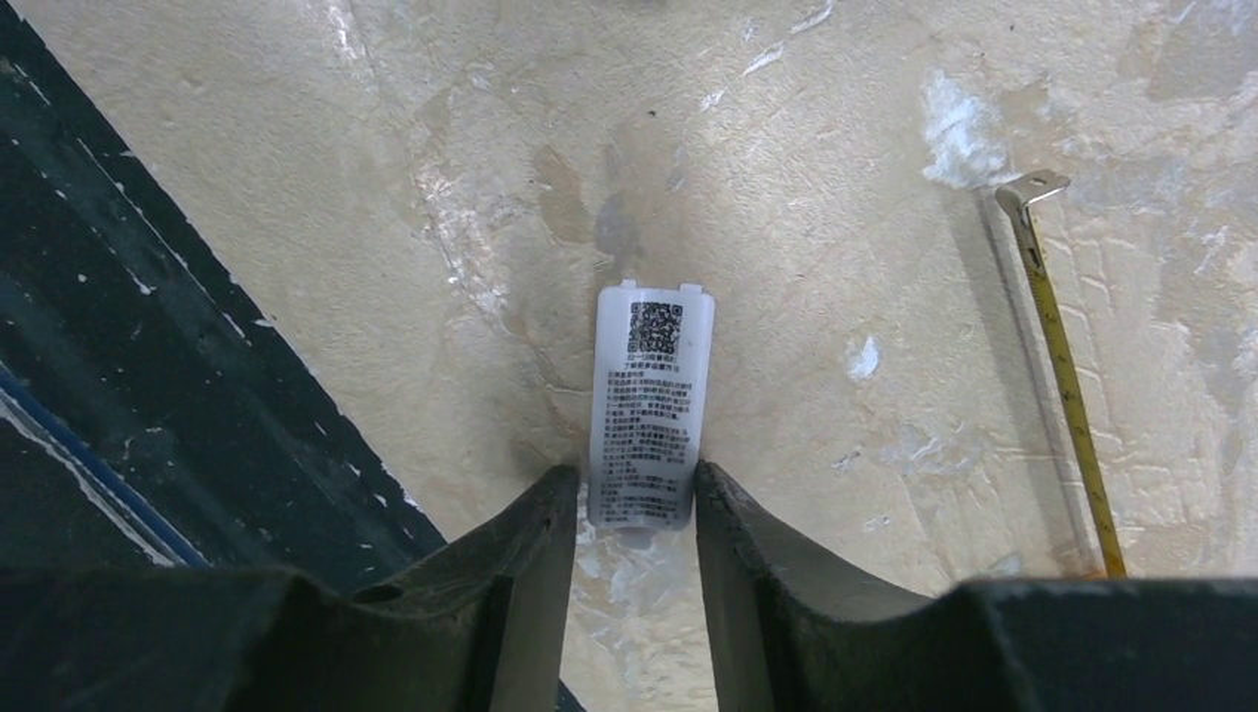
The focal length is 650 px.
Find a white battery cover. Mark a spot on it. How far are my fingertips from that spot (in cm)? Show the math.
Where the fingertips would meet: at (632, 479), depth ≈ 14.8 cm
White battery cover: at (651, 389), depth ≈ 13.8 cm
Ahead = object depth − fingertip depth = 13.8 − 14.8 = -1.0 cm
Right of the fingertips ≈ 0.4 cm
Down from the fingertips ≈ -2.1 cm
Distance = √(ahead² + right² + down²) = √((-1.0)² + 0.4² + (-2.1)²) = 2.4 cm
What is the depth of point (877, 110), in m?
0.119
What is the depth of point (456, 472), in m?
0.151
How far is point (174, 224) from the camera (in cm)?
12.6
